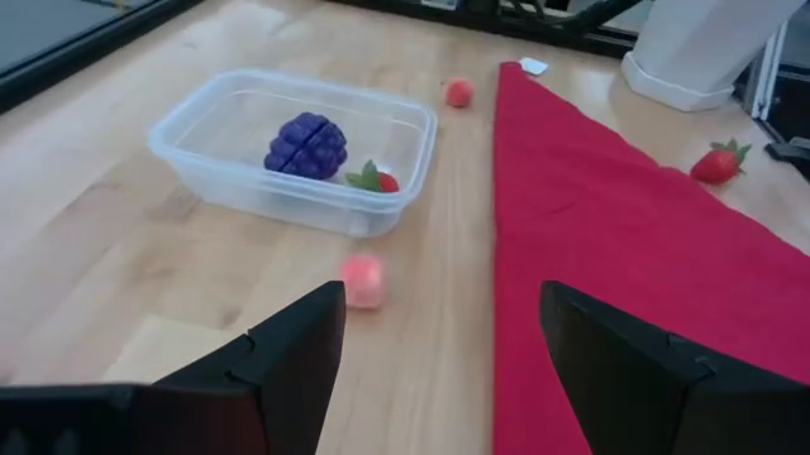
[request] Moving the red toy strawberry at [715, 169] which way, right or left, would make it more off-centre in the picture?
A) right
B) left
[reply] A
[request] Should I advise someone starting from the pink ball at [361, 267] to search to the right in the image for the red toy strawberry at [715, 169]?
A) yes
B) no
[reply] A
